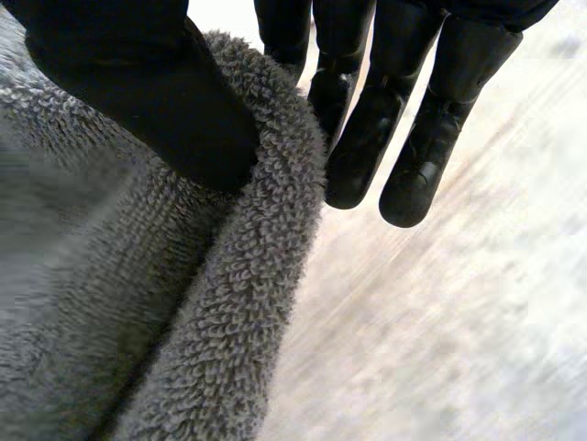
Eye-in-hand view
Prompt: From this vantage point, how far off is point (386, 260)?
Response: Point (386, 260) sits about 571 millimetres away.

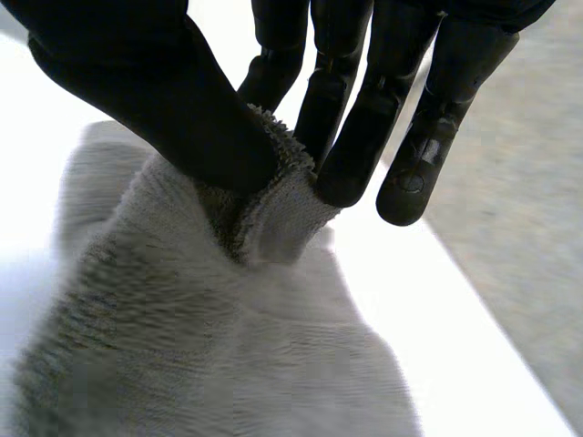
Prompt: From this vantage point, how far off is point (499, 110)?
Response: Point (499, 110) sits about 668 millimetres away.

